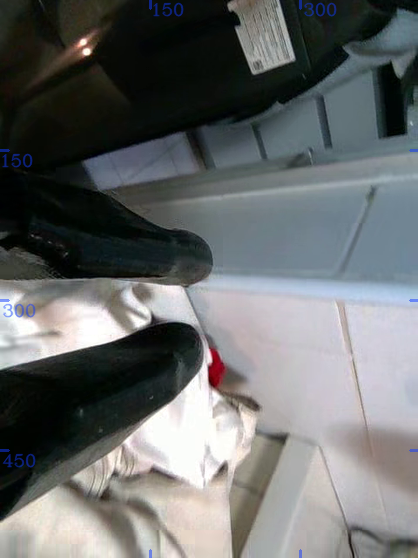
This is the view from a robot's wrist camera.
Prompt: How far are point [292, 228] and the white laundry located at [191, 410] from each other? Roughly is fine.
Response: around 17 centimeters

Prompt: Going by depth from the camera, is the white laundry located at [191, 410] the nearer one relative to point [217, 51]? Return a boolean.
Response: true

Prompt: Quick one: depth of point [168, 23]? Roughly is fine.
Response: around 38 centimeters

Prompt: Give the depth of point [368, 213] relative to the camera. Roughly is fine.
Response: around 28 centimeters

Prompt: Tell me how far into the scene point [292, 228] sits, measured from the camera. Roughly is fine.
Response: around 30 centimeters

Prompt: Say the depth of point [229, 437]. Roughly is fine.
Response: around 27 centimeters

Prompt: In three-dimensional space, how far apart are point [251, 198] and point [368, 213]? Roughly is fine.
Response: around 13 centimeters

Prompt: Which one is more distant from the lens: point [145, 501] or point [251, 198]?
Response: point [251, 198]

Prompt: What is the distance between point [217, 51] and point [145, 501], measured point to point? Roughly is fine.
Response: around 41 centimeters

